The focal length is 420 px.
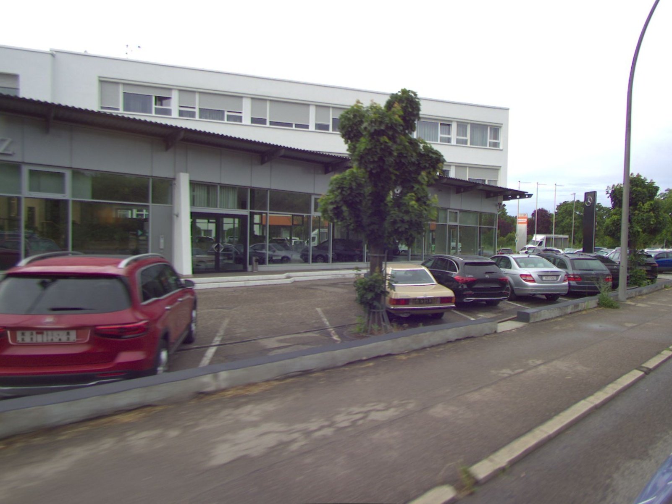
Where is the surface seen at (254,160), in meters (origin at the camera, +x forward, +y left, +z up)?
(17.52, 3.39, 3.68)

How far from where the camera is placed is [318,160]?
1922cm

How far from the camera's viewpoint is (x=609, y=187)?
20167 mm

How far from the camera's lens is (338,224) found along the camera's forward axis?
8480 mm

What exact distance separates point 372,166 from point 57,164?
1109 cm

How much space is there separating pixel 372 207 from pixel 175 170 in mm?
9814

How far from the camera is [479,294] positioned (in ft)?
36.6

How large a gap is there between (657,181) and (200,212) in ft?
66.3

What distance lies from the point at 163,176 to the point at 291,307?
7539 mm

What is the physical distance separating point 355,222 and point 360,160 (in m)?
1.25

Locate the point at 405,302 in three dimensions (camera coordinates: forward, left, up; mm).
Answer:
(9635, -1619, -1117)

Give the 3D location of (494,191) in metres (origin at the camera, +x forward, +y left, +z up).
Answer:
(28.75, -11.06, 4.05)

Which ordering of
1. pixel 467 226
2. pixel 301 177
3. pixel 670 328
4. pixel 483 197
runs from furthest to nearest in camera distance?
1. pixel 467 226
2. pixel 483 197
3. pixel 301 177
4. pixel 670 328

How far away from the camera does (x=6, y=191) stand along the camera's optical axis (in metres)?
13.1

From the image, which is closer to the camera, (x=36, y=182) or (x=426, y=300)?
(x=426, y=300)

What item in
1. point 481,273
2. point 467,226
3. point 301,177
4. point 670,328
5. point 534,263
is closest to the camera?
point 670,328

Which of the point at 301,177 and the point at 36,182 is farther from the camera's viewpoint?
the point at 301,177

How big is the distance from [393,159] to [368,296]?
2.73 m

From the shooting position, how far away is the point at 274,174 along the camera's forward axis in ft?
59.5

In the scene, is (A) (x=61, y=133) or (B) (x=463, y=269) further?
(A) (x=61, y=133)

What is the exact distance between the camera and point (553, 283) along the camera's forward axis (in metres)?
12.4

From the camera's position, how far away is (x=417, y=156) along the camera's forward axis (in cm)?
823

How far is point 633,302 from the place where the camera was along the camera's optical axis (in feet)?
35.8
